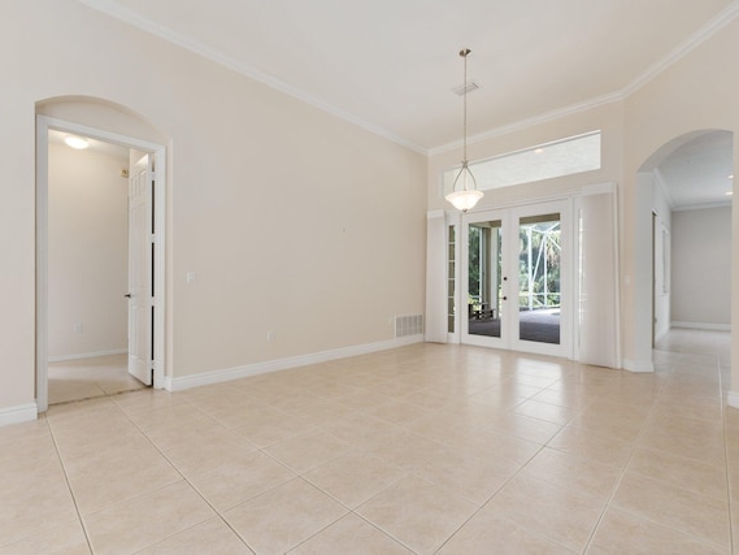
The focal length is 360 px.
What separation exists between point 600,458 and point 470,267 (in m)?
4.56

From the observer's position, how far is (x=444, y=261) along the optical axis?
6.90 metres

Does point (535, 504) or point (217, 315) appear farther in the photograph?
point (217, 315)

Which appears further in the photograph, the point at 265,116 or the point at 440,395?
the point at 265,116

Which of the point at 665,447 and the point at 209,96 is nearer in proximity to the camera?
the point at 665,447

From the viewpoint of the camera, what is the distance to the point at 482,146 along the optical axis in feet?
20.9

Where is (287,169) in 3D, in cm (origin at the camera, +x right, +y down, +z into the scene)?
(-112, -148, 495)

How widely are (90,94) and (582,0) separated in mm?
4681

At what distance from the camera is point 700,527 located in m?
1.72

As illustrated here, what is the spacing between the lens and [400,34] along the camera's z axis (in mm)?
3790

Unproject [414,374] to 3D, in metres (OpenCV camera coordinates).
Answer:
(0.60, 1.26, 4.60)

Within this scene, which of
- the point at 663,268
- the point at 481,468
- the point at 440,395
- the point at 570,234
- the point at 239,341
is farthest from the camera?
the point at 663,268

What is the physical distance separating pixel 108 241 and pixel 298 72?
4.31 meters

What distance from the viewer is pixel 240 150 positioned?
4.47 metres

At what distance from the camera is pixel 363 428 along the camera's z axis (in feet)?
9.71

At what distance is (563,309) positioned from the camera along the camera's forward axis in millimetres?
5417

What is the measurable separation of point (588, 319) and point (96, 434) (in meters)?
5.74

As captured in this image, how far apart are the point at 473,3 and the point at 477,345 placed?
5114 millimetres

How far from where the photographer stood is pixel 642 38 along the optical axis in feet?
12.3

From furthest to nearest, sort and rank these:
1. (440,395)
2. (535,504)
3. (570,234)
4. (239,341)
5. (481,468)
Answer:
(570,234) > (239,341) > (440,395) > (481,468) > (535,504)

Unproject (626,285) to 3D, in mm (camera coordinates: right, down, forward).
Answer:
(3514, 107, 4752)

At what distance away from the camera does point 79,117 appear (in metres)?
3.49

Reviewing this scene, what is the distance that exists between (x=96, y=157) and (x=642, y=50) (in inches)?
311
